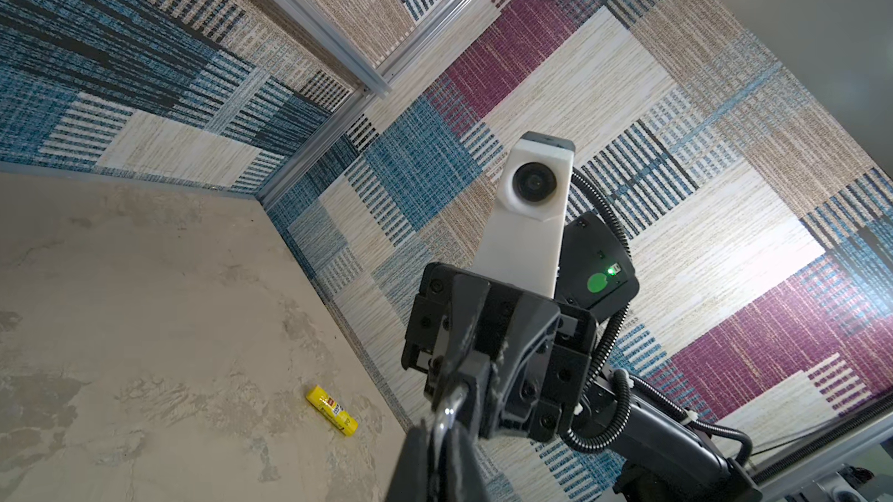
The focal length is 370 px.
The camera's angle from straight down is 78°.
